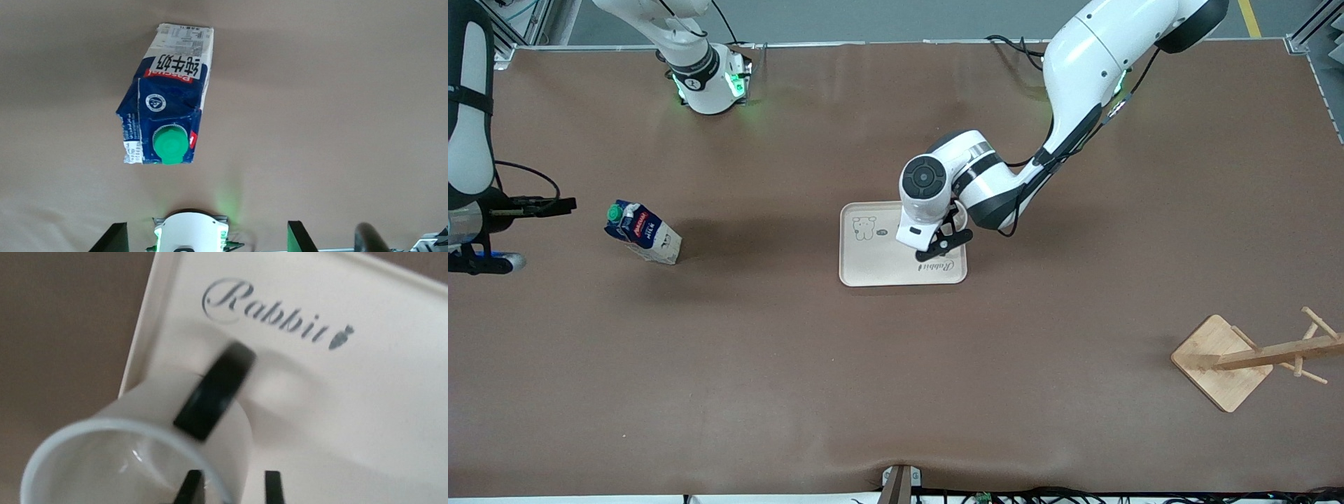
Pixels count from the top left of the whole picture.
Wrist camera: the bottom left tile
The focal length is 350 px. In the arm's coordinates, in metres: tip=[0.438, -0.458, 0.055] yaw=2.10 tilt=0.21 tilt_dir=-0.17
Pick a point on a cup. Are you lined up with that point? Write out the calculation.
Cup: at (146, 449)
Spot straight below the gripper: (232, 503)
Error right in the picture ≈ -0.066 m
Error up in the picture ≈ -0.001 m
Picture right, in the arm's axes = (cos(yaw), sin(yaw)) = (cos(2.10), sin(2.10)) = (-0.505, 0.863)
Picture up, in the arm's axes = (-sin(yaw), cos(yaw)) = (-0.863, -0.505)
Move = error right * picture right + error up * picture up = -0.066 * (-0.505, 0.863) + (-0.001) * (-0.863, -0.505) = (0.034, -0.056) m
New position = tip + move = (0.438, -0.458) + (0.034, -0.056) = (0.472, -0.514) m
Length of the move = sqrt(0.034^2 + (-0.056)^2) = 0.066 m
Lined up (within 0.02 m)? 0.066 >= 0.02, so no
